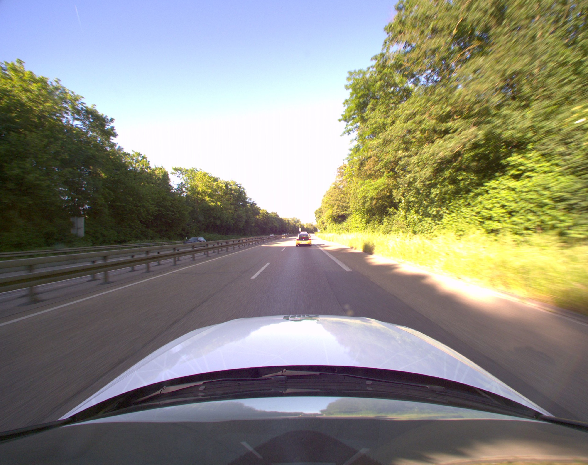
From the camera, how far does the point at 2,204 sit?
16.6 metres

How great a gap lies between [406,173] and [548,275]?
788cm

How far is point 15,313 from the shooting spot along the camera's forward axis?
434 centimetres

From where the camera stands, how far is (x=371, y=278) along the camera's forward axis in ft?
23.9

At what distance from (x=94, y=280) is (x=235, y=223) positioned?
6175 cm

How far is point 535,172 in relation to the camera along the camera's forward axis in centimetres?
870

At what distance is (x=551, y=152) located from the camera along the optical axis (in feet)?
25.7

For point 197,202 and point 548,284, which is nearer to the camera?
point 548,284

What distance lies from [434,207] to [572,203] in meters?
6.32

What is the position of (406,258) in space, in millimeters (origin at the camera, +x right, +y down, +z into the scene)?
(5211, 1281, 10543)

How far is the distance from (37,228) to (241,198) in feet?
200

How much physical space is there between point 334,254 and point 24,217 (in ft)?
87.7

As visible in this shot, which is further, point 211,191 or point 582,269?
point 211,191

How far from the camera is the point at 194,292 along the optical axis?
18.4 ft

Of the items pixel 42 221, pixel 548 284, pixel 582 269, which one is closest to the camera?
pixel 582 269

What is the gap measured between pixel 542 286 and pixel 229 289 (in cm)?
710

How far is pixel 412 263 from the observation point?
10023mm

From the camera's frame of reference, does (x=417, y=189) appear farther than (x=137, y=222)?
No

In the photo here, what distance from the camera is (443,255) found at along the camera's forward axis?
26.3ft

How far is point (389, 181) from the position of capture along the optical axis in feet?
62.9

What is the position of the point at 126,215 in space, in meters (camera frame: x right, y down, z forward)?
(-23.12, -2.07, 29.59)

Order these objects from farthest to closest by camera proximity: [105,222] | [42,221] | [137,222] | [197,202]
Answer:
[197,202] → [137,222] → [105,222] → [42,221]

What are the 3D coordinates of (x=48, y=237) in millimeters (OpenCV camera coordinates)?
(-23020, 571, 20319)
